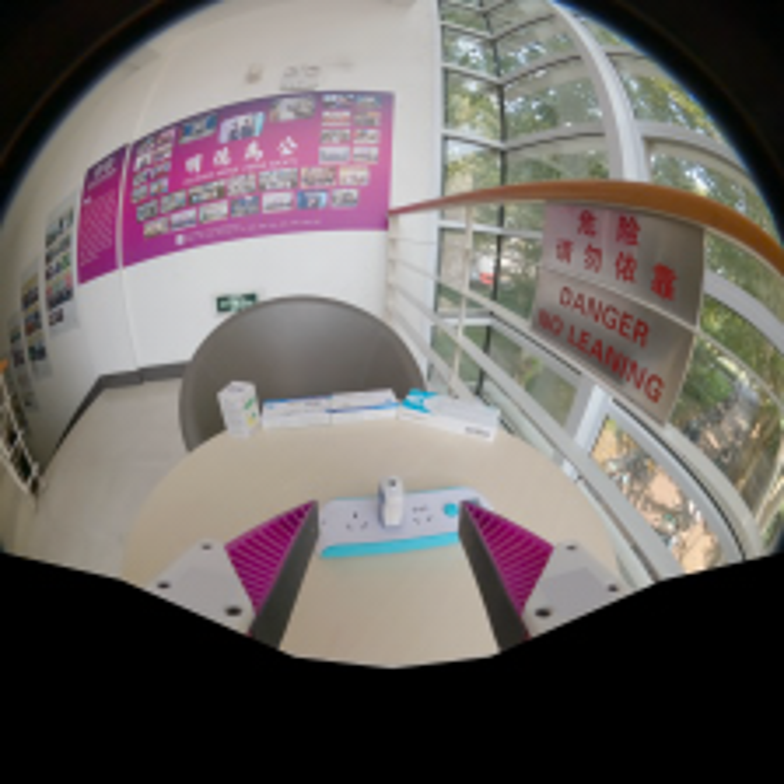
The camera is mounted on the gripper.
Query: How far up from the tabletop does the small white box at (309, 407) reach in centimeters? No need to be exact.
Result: About 2 cm
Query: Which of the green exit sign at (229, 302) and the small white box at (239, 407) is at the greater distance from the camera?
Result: The green exit sign
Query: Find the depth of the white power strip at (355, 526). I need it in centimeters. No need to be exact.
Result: About 28 cm
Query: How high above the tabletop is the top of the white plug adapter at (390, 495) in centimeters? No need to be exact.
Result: About 8 cm
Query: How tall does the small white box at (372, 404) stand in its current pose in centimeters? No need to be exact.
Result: About 2 cm
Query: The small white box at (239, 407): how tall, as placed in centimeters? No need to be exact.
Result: About 7 cm
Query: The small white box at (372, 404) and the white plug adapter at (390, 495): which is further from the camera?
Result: The small white box
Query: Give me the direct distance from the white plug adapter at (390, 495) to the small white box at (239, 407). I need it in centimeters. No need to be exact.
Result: About 27 cm
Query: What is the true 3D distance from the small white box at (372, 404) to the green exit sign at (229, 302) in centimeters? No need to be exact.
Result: About 201 cm
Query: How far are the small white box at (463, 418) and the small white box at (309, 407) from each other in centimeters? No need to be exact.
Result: About 25 cm
